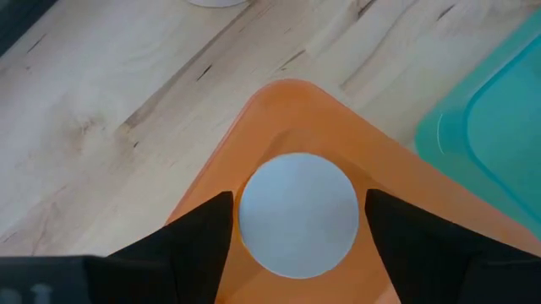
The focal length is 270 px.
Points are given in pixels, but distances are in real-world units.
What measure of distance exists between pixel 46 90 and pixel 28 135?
35 millimetres

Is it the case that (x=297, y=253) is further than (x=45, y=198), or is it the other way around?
(x=45, y=198)

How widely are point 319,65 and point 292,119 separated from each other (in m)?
0.038

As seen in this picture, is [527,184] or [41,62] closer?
[527,184]

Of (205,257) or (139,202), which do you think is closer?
(205,257)

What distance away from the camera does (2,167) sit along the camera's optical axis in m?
0.194

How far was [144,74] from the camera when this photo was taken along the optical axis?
0.183 m

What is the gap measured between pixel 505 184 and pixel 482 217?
0.024m

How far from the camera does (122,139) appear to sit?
18.5 centimetres

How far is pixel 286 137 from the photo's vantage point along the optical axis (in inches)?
6.78

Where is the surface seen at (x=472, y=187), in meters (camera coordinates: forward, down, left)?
(0.161, 0.020, -0.118)

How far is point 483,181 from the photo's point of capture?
16.1 centimetres

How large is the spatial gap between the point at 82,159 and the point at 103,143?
0.063 feet

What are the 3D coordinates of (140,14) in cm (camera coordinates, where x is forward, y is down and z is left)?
(18.4, -9.5, 9.0)

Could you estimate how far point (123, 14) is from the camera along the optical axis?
0.607 feet

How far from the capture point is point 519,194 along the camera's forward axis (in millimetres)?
159

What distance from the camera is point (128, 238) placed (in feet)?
0.602

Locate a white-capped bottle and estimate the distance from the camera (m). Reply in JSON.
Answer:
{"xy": [297, 214], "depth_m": 0.099}
